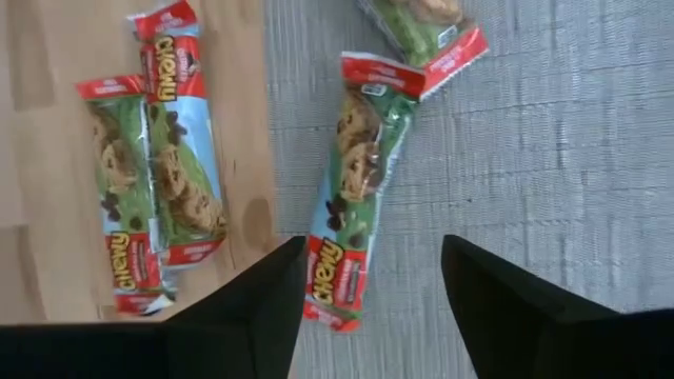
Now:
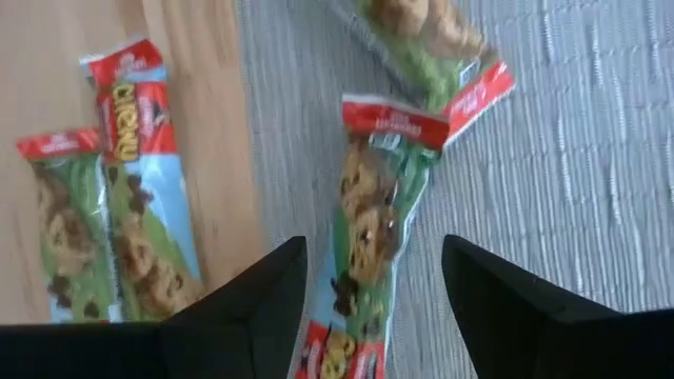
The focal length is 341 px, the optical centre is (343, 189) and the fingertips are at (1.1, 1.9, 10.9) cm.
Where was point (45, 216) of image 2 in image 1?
[99, 145]
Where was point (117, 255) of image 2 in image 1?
[156, 179]
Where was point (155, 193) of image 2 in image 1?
[188, 128]
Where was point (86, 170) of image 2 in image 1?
[133, 108]
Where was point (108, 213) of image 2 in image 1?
[149, 145]
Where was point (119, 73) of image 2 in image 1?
[160, 28]
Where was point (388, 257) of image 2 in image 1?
[372, 184]
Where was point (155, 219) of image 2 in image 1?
[187, 150]
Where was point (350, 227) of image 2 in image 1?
[342, 159]
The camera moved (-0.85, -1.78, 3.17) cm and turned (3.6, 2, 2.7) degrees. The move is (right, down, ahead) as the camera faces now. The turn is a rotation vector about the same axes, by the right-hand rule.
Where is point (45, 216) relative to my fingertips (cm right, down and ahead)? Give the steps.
Match in image 1: (99, 145)
Lens distortion: small
Without the rotation = (99, 145) rotated by (-3.6, -2, -2.7) degrees = (81, 178)
Parallax in y = 178 - 216 = -38 px
Pixels from centre = 178 - 189 = -11 px
Depth = (focal length · move down - pixels from centre · move ahead) / parallax = (341 · (-1.78) - (-11) · 3.17) / (-38) = (-606.98 - (-34.87)) / (-38) = -572.11 / (-38) = 15.1 cm
Right of the camera ≈ -13.4 cm
Down from the camera ≈ 1.2 cm
From the fingertips = (right, down, depth) - fingertips = (-13.4, 1.2, 15.1) - (1.1, 1.9, 10.9) = (-14.5, -0.7, 4.2) cm
Between the fingers? no
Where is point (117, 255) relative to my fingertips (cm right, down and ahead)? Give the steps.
Match in image 1: (156, 179)
Lens distortion: small
Without the rotation = (156, 179) rotated by (-3.6, -2, -2.7) degrees = (140, 210)
Parallax in y = 210 - 255 = -45 px
Pixels from centre = 210 - 189 = 21 px
Depth = (focal length · move down - pixels from centre · move ahead) / parallax = (341 · (-1.78) - 21 · 3.17) / (-45) = (-606.98 - 66.57) / (-45) = -673.55 / (-45) = 15.0 cm
Right of the camera ≈ -10.1 cm
Down from the camera ≈ 2.9 cm
From the fingertips = (right, down, depth) - fingertips = (-10.1, 2.9, 15.0) - (1.1, 1.9, 10.9) = (-11.2, 1.0, 4.1) cm
Between the fingers? no
